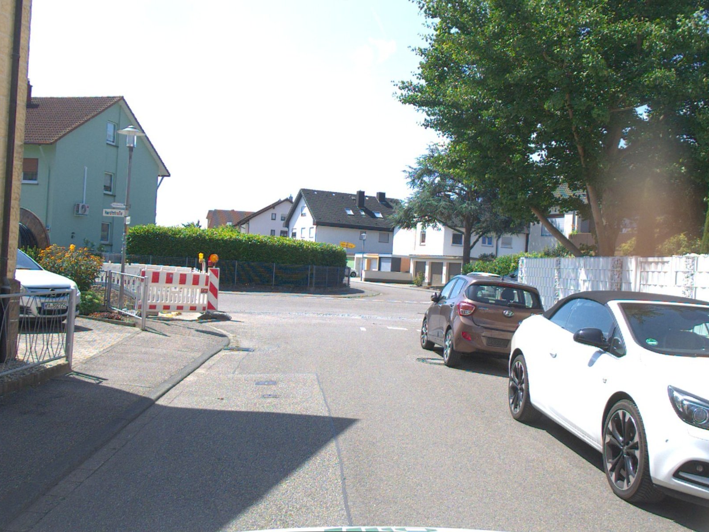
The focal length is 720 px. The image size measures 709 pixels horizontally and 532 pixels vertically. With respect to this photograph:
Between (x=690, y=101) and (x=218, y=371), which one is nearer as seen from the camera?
(x=218, y=371)

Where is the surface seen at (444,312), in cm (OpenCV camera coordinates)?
(148, 73, 1183)

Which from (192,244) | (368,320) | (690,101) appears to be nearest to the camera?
(690,101)

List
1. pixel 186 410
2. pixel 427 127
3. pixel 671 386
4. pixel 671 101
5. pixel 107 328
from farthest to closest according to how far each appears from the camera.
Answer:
pixel 427 127
pixel 671 101
pixel 107 328
pixel 186 410
pixel 671 386

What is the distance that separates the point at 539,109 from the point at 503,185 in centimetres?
209

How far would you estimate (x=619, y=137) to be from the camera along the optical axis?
53.3 ft

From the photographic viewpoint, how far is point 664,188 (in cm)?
1391

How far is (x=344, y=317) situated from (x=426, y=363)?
8393 mm

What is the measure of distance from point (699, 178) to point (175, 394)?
10351 millimetres

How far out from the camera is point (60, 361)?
9.20 m

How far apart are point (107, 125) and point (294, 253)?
1377 centimetres

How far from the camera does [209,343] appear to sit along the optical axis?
13.2 meters

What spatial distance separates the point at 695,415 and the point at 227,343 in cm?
996

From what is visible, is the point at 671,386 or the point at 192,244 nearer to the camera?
the point at 671,386

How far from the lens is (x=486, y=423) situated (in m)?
7.46

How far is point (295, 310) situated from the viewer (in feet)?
70.9

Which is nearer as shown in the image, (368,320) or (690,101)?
(690,101)

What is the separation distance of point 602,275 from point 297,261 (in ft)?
77.7

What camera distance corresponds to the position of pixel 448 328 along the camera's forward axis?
12.1 meters

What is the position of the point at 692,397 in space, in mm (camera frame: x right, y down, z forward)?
(2278, 840, 4862)

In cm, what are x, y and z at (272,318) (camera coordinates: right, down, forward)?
(-218, 131, 1889)

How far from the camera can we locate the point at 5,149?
864cm

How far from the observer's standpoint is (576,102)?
1328cm
